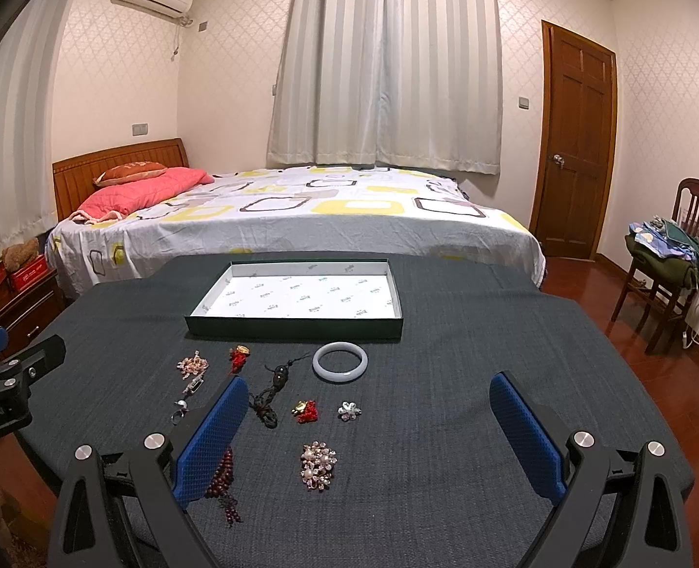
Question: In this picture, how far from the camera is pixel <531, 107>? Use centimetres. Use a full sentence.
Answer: From the lens, pixel <531, 107> is about 162.8 centimetres away.

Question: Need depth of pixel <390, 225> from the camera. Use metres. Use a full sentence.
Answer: The distance from the camera to pixel <390, 225> is 0.734 metres.

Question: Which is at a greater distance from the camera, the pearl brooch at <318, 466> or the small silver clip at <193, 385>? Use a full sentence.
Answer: In this photo, of the pearl brooch at <318, 466> and the small silver clip at <193, 385>, the more distant one is the small silver clip.

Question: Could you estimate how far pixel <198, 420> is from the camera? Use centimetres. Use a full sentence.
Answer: Along the camera's viewing axis, pixel <198, 420> is 7.7 centimetres out.

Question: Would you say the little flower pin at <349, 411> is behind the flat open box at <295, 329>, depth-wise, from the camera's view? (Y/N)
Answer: N

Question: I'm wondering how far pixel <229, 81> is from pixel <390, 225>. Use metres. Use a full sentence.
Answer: The straight-line distance between pixel <390, 225> and pixel <229, 81> is 2.063 metres.

